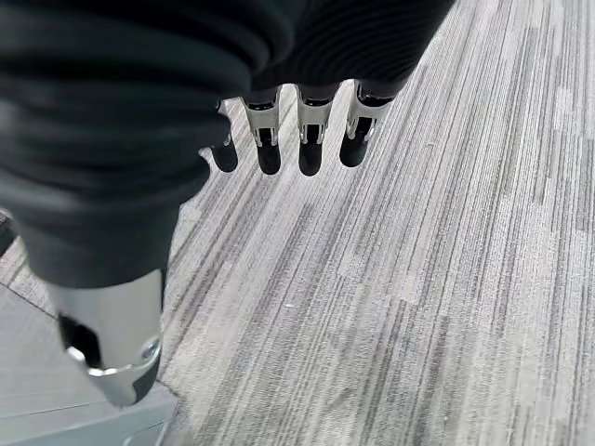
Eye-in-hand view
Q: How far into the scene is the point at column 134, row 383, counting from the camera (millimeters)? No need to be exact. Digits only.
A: 95
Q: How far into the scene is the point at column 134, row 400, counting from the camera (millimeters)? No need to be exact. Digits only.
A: 103
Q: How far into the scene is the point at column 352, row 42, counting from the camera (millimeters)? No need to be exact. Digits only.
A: 71
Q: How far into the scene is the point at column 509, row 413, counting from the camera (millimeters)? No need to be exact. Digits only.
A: 402
